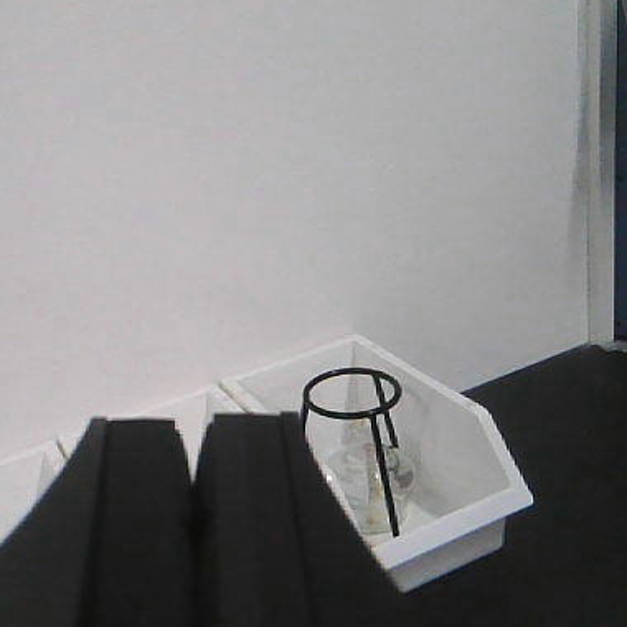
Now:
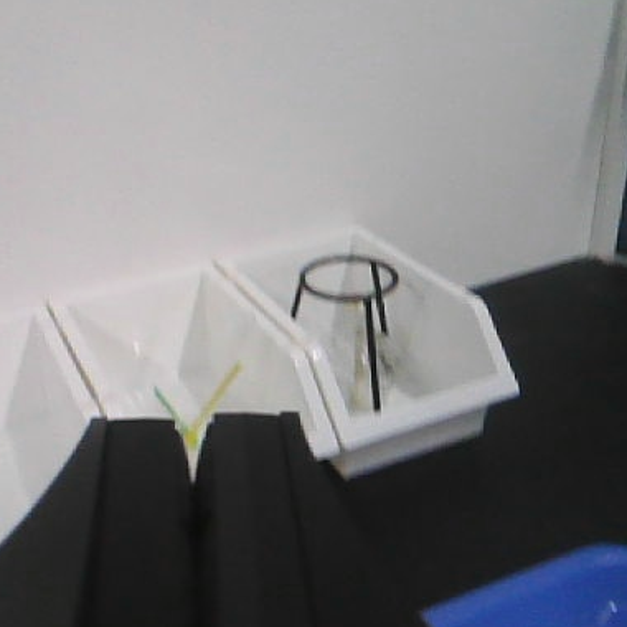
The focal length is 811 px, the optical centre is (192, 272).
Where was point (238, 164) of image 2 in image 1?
[233, 288]
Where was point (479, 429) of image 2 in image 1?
[499, 542]
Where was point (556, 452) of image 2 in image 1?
[580, 559]
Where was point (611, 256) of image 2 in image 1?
[611, 344]
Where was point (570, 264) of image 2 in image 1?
[571, 353]
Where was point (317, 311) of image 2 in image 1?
[325, 428]
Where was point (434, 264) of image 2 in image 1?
[437, 365]
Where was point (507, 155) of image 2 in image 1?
[495, 254]
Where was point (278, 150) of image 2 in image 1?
[271, 271]
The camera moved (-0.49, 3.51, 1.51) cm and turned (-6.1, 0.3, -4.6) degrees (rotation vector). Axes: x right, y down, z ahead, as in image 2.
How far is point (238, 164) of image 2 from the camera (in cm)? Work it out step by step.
In image 1: (233, 288)
Lens distortion: small
With the camera's turn undone = (233, 288) rotated by (6.1, -0.3, 4.6) degrees = (231, 205)
Shift in y = 205 - 164 = 41 px
Pixels from centre = 205 - 272 = -67 px
Depth = (focal length * move down - pixels from centre * move ahead) / shift = (811 * 3.51 - (-67) * 1.51) / 41 = (2846.61 - (-101.17)) / 41 = 2947.78 / 41 = 71.9 cm
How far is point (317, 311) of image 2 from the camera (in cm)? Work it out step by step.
In image 1: (325, 428)
Lens distortion: small
With the camera's turn undone = (325, 428) rotated by (6.1, -0.3, 4.6) degrees = (309, 350)
Shift in y = 350 - 311 = 39 px
Pixels from centre = 350 - 272 = 78 px
Depth = (focal length * move down - pixels from centre * move ahead) / shift = (811 * 3.51 - 78 * 1.51) / 39 = (2846.61 - 117.78) / 39 = 2728.83 / 39 = 70.0 cm
